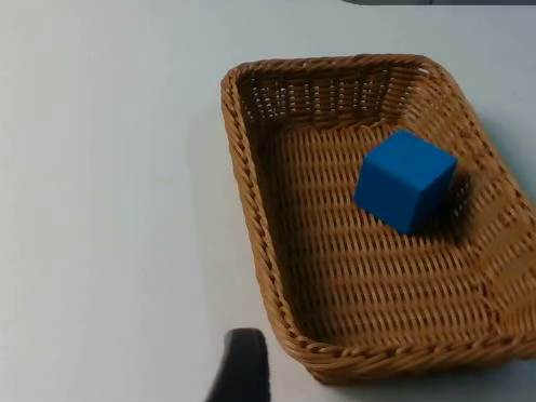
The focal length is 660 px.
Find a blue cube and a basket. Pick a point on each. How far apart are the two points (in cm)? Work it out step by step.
Blue cube: at (402, 181), depth ≈ 49.2 cm
Basket: at (256, 206), depth ≈ 47.5 cm
Offset in the image plane ≈ 11.0 cm
Depth offset = 49.2 − 47.5 = 1.7 cm
Straight-line distance = √(offset in the image plane² + depth offset²) = √(11.0² + 1.7²) = 11.1 cm
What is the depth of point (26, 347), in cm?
46.2
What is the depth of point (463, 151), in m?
0.536
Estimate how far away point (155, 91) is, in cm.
66.3
